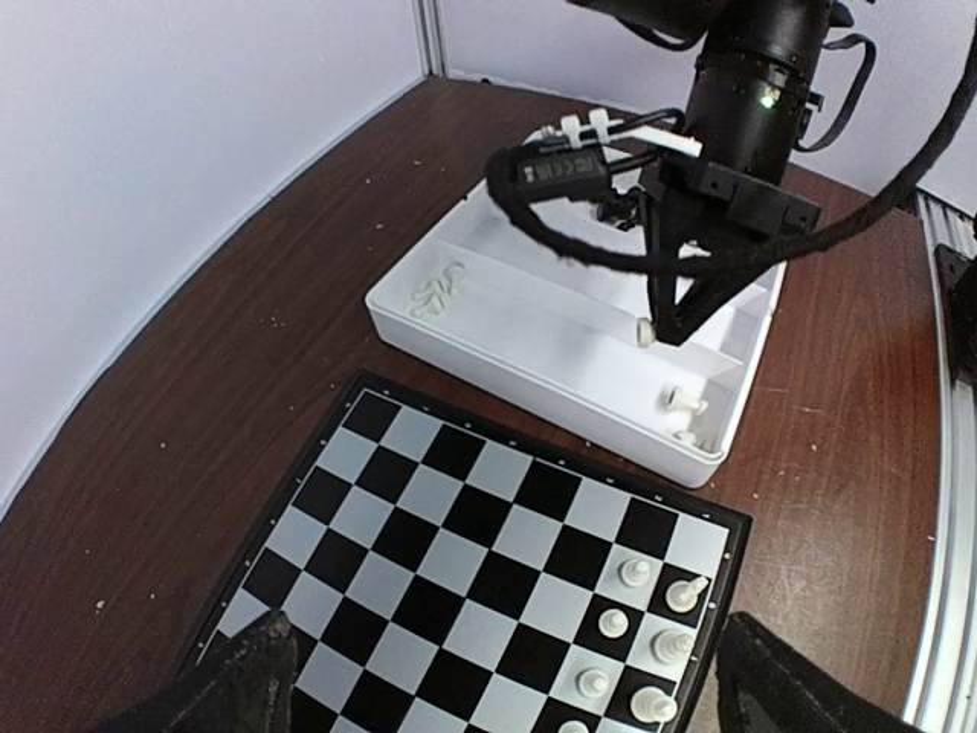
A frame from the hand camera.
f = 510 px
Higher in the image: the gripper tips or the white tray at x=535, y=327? the white tray at x=535, y=327
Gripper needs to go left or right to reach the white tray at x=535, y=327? right
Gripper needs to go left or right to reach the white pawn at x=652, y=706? right
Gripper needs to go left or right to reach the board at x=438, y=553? left
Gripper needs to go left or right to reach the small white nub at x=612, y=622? right
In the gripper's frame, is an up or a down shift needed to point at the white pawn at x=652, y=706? down
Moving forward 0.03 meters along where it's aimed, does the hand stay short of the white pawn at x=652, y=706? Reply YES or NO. YES
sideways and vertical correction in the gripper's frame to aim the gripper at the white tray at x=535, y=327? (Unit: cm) 2.1 to the right, 3.6 down
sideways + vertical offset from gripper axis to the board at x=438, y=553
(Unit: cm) 3.9 to the left, 12.1 down
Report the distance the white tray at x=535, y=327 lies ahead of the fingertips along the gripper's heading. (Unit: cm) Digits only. 30.7
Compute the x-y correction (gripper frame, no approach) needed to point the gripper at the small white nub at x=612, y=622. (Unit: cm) 5.7 to the right, 13.5 down
